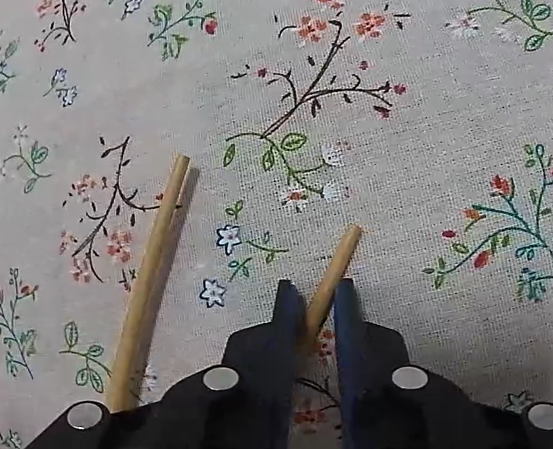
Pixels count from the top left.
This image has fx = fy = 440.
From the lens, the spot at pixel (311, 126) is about 13.3cm away.
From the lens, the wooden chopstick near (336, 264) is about 12.6cm away.
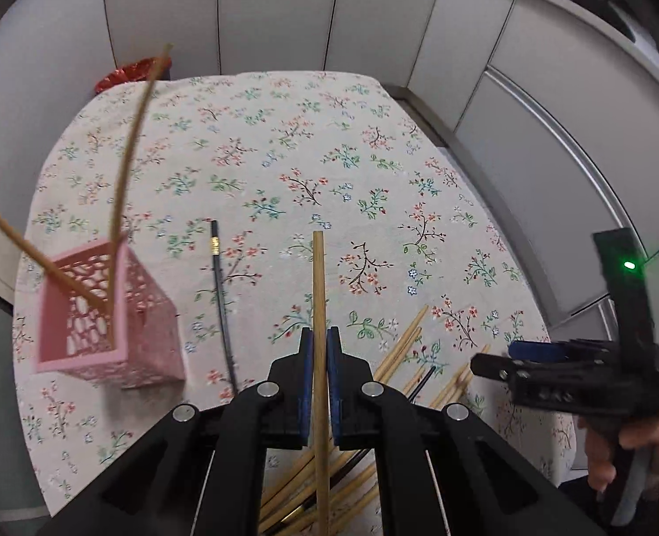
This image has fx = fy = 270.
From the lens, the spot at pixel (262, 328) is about 20.8cm away.
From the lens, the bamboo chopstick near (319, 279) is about 13.6cm away.
